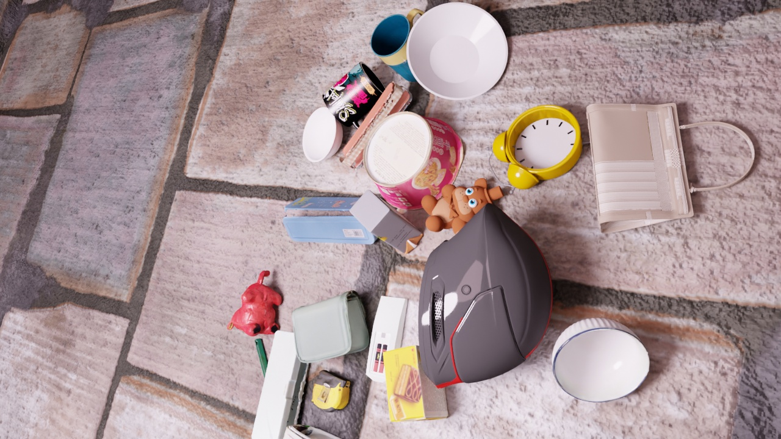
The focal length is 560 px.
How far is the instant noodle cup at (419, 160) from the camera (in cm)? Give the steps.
Opposite edges: (362, 160), (462, 160)
True size ≈ 17.6 cm
Size in pixels = 462 - 362 = 100 px
Distance from the camera = focal length * true size / size in pixels = 560 * 17.6 / 100 = 98.6 cm
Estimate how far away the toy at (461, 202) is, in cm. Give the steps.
Opposite edges: (425, 226), (500, 187)
True size ≈ 13.7 cm
Size in pixels = sqrt((500 - 425)^2 + (226 - 187)^2) = 85 px
Distance from the camera = focal length * true size / size in pixels = 560 * 13.7 / 85 = 90.3 cm
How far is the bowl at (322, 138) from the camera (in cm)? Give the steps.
Opposite edges: (321, 107), (321, 161)
True size ≈ 10.9 cm
Size in pixels = 161 - 107 = 54 px
Distance from the camera = focal length * true size / size in pixels = 560 * 10.9 / 54 = 113.0 cm
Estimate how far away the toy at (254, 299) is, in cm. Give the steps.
Opposite edges: (264, 270), (264, 334)
True size ≈ 12.6 cm
Size in pixels = 334 - 270 = 64 px
Distance from the camera = focal length * true size / size in pixels = 560 * 12.6 / 64 = 110.2 cm
